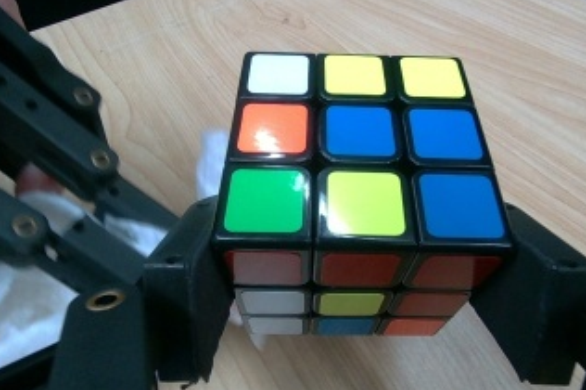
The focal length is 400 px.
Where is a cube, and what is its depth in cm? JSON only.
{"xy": [358, 155], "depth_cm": 7.4}
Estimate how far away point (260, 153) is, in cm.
7.4
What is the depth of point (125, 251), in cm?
10.6
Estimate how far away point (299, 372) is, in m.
0.16
